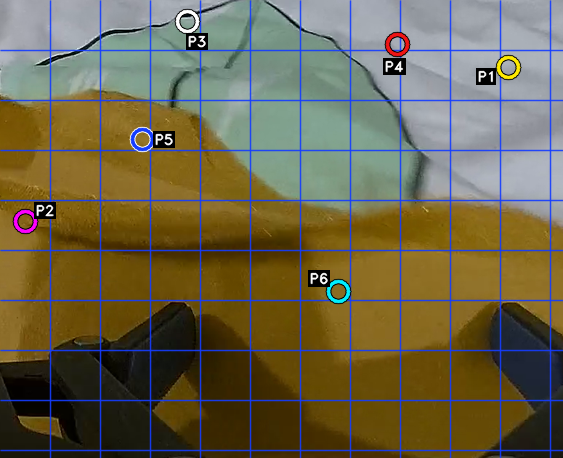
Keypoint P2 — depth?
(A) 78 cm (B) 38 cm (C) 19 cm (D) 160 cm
(C)
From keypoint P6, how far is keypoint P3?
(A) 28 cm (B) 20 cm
(B)
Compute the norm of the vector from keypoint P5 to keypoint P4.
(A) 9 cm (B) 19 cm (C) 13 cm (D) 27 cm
(C)
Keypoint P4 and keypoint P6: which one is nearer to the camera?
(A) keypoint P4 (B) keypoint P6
(B)
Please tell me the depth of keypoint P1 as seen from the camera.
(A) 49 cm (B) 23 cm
(B)
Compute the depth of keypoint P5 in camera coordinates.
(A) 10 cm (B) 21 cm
(B)
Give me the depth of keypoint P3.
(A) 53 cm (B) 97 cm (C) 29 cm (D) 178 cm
(C)
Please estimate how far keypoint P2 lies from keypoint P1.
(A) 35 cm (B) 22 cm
(B)
